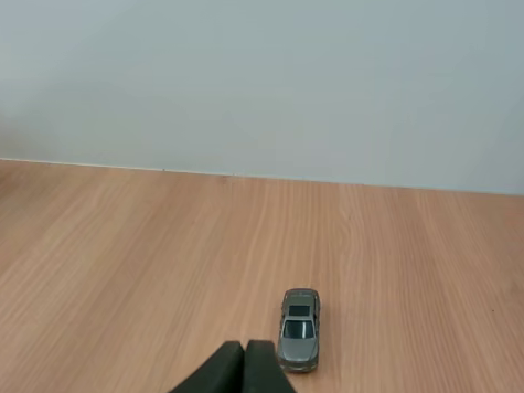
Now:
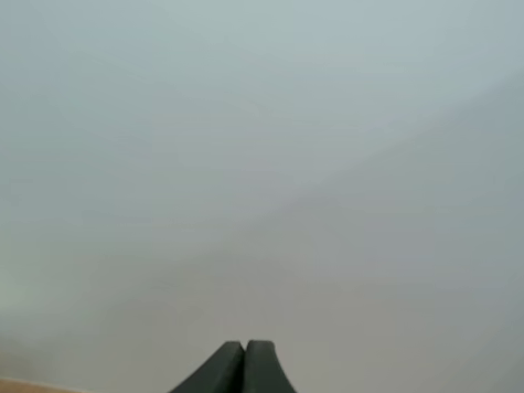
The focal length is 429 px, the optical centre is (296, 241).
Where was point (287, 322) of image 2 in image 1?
[307, 46]
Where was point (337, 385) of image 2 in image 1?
[372, 125]
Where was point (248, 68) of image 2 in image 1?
out of view
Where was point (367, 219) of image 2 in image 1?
out of view
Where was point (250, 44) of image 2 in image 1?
out of view
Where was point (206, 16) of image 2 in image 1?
out of view
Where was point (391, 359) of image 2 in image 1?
[438, 83]
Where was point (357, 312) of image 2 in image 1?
[396, 21]
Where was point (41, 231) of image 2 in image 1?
out of view
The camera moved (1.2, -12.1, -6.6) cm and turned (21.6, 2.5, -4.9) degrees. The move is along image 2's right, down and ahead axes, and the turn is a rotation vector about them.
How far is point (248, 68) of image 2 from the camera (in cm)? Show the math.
Match in image 1: out of view, so can't triangulate
Depth by eye ≈ 44.5 cm
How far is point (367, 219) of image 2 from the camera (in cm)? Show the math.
Match in image 1: out of view, so can't triangulate
Depth by eye ≈ 47.8 cm
